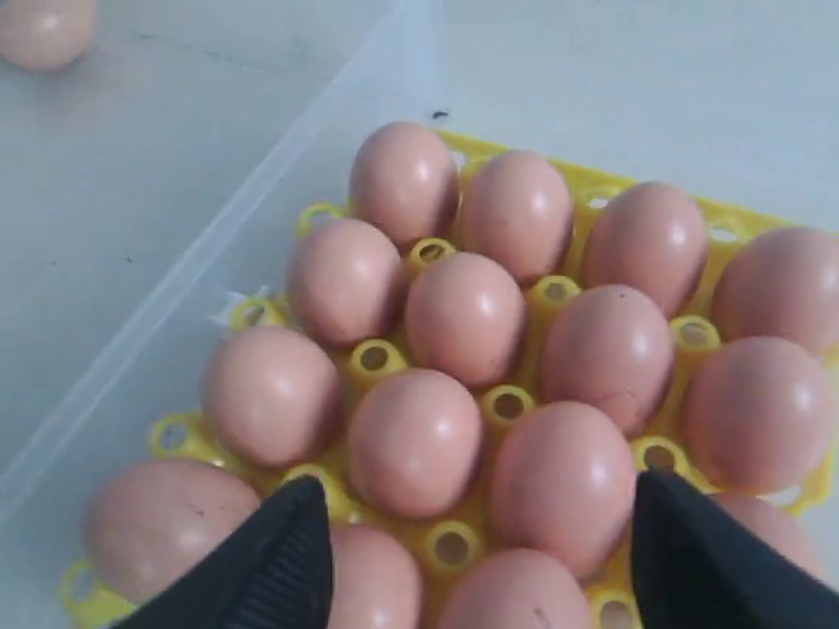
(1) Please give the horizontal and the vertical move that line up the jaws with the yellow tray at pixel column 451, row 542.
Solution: left: 0.6 cm, then down: 5.9 cm
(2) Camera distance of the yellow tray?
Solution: approx. 21.1 cm
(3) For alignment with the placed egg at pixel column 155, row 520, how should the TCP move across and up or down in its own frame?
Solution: left: 8.3 cm, then down: 4.2 cm
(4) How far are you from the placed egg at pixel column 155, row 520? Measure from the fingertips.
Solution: approx. 11.3 cm
